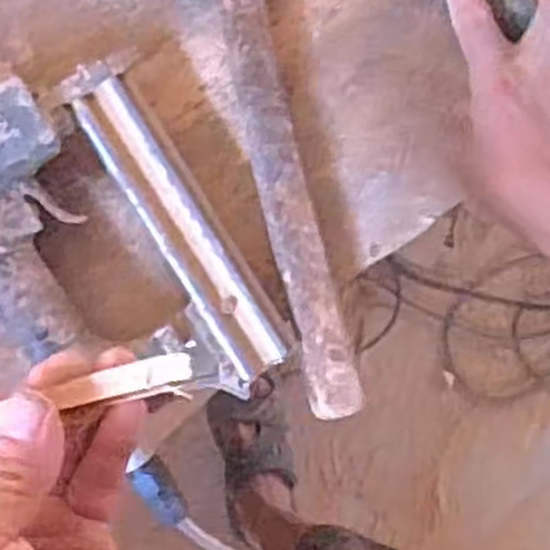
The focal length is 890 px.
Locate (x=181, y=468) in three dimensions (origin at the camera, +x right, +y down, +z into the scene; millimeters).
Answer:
(-133, 274, 1251)

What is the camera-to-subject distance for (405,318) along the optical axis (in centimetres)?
127.7

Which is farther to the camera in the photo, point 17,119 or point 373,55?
point 373,55

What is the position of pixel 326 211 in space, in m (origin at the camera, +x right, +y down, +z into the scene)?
(0.032, -0.040, 0.560)

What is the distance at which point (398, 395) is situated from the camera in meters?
1.295

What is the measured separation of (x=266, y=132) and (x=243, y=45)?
0.053 meters

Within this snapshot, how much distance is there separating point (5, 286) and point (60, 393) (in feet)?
0.628

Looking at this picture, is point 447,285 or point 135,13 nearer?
point 135,13

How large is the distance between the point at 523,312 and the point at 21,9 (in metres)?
0.969

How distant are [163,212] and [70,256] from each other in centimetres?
6.4

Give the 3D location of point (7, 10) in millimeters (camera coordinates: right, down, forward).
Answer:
(-163, -161, 535)

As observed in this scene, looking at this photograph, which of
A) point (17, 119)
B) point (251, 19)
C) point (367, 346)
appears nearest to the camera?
point (17, 119)

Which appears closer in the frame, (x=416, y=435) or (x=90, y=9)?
(x=90, y=9)

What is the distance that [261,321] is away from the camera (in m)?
0.533

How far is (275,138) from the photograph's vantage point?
0.535 meters

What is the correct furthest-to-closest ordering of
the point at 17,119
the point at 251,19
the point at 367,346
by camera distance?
the point at 367,346
the point at 251,19
the point at 17,119

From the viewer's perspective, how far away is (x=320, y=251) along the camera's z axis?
54.4 cm

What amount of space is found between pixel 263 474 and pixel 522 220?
0.785 metres

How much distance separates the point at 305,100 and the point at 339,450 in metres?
0.817

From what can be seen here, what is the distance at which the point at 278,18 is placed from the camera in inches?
21.79

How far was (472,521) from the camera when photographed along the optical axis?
52.91 inches

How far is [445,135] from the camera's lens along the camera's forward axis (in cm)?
57.8

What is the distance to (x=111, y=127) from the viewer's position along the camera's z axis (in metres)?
0.510
